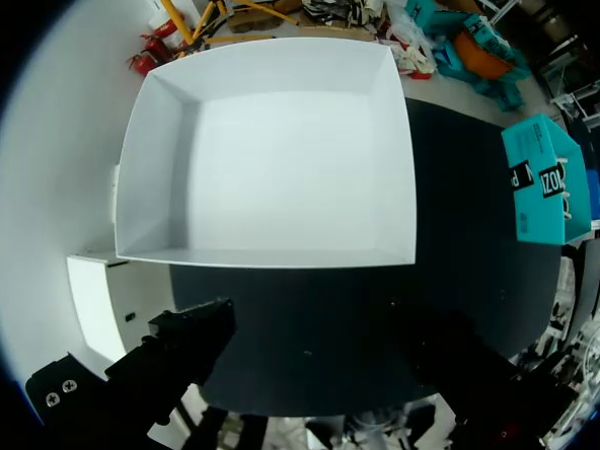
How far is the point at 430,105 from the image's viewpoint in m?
0.34

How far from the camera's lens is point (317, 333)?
1.119ft

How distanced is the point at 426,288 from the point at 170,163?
53.4cm

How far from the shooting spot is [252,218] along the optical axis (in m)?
0.35

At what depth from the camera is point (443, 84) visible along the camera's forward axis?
40.79 inches

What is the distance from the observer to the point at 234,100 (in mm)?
348

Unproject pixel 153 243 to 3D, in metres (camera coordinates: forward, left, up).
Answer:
(0.309, 0.255, -0.031)

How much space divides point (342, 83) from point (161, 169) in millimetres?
355

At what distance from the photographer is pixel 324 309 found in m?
0.34

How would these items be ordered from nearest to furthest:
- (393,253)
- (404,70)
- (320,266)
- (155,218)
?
(320,266), (393,253), (155,218), (404,70)

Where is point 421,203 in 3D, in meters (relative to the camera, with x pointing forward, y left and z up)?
(0.337, -0.214, 0.040)

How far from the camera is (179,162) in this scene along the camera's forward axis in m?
0.35

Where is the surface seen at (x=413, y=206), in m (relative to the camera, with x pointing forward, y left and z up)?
(0.203, -0.118, 0.020)

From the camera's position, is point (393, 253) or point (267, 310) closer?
point (393, 253)

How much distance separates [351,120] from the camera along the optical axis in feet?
1.12

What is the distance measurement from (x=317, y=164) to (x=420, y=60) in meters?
1.38

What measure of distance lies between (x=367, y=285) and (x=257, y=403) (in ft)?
1.19

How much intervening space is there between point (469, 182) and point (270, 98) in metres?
0.43

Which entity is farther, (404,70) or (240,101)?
(404,70)

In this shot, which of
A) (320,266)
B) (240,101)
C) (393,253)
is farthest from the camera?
(240,101)

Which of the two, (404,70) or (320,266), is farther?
(404,70)

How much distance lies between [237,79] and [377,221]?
13.36 inches

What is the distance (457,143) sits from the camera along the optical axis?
1.094 feet
